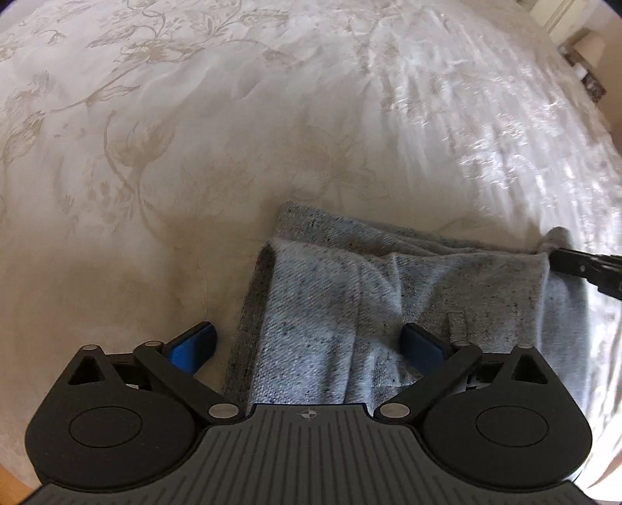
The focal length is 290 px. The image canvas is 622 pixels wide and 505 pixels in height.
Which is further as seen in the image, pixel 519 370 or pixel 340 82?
pixel 340 82

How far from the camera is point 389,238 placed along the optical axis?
0.551 feet

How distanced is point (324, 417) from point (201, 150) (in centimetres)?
17.4

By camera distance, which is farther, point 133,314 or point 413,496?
point 133,314

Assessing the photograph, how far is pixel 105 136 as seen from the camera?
0.507 ft

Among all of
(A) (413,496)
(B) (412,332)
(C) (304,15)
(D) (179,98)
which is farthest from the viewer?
(C) (304,15)

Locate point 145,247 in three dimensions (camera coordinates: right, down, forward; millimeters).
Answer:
(-97, -9, 148)

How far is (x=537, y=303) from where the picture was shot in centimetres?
15.6

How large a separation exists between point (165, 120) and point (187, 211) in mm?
78

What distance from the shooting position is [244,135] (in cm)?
18.2

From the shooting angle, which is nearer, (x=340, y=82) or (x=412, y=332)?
(x=412, y=332)

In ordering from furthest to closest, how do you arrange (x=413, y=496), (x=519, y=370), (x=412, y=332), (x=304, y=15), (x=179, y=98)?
(x=304, y=15), (x=179, y=98), (x=412, y=332), (x=519, y=370), (x=413, y=496)

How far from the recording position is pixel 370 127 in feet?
0.690

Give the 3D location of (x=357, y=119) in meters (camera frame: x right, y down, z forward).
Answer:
(0.035, -0.115, 0.210)

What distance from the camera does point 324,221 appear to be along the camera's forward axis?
164 mm

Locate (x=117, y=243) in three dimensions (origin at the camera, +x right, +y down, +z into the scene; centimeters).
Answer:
(-11.5, -1.1, 14.3)

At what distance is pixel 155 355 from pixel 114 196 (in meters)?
0.121

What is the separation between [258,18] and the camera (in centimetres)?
21.5

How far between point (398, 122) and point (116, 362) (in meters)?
0.250

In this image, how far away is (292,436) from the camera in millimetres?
54

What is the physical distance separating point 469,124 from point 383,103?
10.4 centimetres

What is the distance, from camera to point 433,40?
0.291 metres

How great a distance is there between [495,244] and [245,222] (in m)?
0.195
